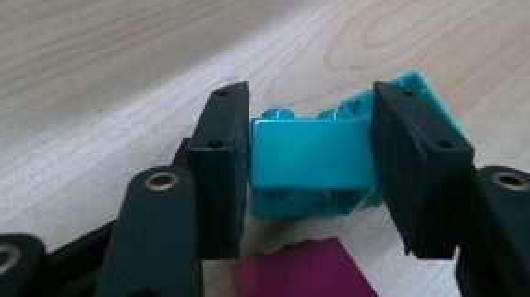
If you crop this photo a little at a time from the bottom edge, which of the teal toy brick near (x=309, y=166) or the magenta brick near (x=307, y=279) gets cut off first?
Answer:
the magenta brick
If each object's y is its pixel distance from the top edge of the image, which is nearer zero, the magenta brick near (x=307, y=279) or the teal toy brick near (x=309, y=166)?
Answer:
the teal toy brick
